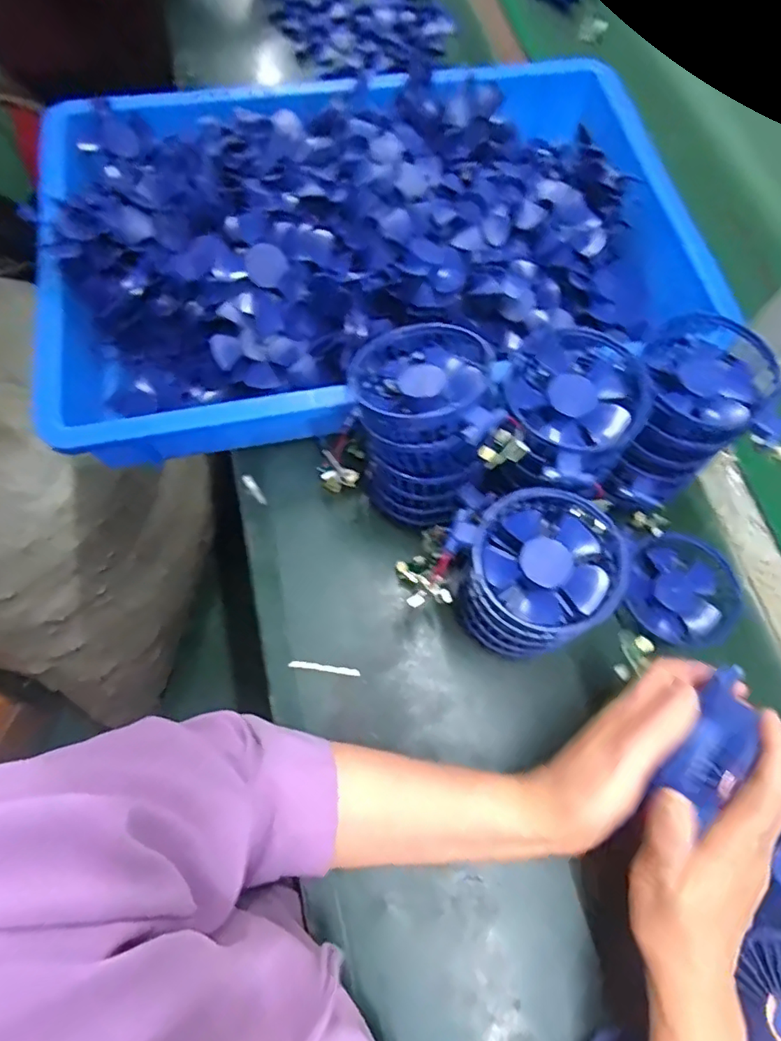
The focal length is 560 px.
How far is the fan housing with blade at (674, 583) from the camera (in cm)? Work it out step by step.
Endpoints: (622, 602), (743, 601)
True size: about 9.7 cm
Apparent size = sqrt((743 - 622)^2 + (602 - 601)^2) = 121 px
Depth = focal length * true size / apparent size = 560 * 9.7 / 121 = 44.9 cm
